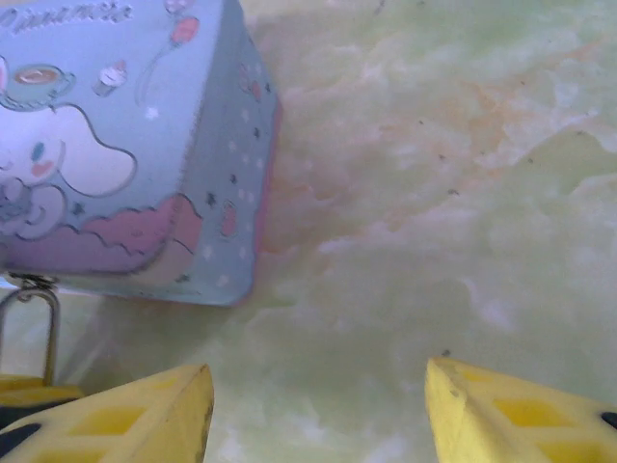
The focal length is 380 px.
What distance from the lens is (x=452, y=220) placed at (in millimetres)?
170

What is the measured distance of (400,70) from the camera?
20.4 cm

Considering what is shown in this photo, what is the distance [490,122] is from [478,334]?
0.331ft

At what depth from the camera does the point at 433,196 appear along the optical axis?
17.6 cm

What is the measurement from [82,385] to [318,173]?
160mm

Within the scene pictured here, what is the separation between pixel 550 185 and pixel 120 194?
0.174 metres

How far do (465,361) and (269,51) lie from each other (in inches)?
8.02

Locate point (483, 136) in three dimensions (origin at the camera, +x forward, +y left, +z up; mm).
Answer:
(180, -83, 46)

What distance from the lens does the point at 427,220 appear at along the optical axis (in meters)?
0.173

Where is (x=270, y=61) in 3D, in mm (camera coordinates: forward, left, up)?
(229, 25, 105)

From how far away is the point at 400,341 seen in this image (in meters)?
0.158

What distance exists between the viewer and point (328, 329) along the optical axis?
6.57 inches

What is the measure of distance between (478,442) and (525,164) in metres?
0.143

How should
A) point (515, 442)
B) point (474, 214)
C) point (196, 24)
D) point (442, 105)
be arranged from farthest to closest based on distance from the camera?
point (442, 105) → point (474, 214) → point (196, 24) → point (515, 442)

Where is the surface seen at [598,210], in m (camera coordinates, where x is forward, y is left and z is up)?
(0.157, -0.121, 0.009)

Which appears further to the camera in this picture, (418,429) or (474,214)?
(474,214)

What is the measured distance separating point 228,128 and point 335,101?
0.269ft

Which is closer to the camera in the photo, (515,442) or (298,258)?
(515,442)

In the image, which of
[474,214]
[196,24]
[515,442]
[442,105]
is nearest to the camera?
[515,442]

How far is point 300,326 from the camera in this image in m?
0.170

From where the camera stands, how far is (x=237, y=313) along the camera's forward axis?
0.179 m

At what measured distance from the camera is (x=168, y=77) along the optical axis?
137mm

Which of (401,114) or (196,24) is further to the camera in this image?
(401,114)
